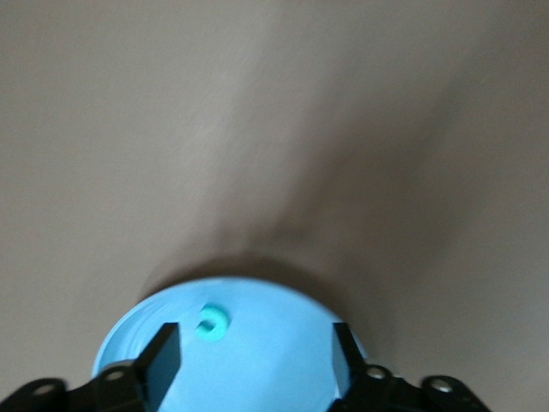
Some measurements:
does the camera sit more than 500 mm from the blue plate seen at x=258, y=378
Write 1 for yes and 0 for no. 0
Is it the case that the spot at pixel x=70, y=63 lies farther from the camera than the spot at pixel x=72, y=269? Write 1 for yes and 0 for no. 0
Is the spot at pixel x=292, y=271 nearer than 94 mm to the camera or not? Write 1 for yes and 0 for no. 0
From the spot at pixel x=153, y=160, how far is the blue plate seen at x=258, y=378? About 174 mm.
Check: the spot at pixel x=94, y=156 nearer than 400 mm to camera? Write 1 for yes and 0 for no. 1
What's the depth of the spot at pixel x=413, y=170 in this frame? The depth is 211 mm.
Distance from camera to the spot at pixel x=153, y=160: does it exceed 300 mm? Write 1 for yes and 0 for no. 0
